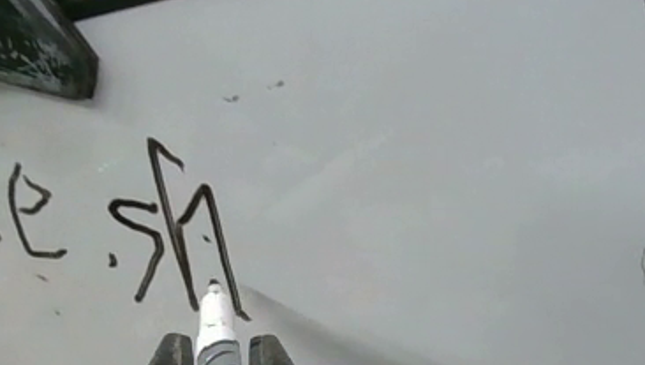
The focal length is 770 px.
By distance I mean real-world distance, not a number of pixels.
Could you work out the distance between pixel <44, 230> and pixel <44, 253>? about 0.9 cm
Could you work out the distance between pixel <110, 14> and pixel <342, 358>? about 11.4 cm
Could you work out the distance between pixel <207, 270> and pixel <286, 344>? about 3.2 cm
